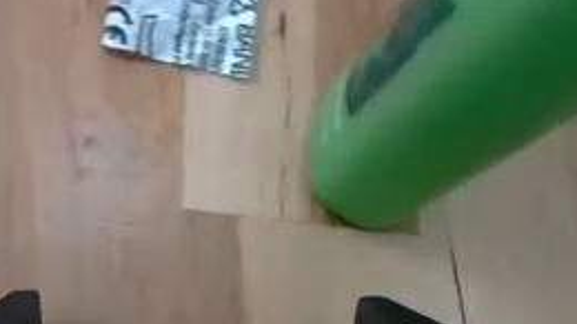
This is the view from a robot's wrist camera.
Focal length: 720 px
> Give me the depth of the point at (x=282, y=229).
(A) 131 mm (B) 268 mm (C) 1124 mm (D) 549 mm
A
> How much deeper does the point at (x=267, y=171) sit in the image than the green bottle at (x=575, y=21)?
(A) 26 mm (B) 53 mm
B
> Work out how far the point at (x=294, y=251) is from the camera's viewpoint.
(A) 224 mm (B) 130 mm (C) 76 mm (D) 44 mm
B
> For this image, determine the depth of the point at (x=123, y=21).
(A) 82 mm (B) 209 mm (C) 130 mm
C
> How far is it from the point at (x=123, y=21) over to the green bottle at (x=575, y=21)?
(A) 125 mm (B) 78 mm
B
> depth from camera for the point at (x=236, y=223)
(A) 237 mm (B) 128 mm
B
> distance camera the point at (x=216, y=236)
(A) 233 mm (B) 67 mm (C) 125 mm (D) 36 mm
C
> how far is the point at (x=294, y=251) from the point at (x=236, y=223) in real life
12 mm.
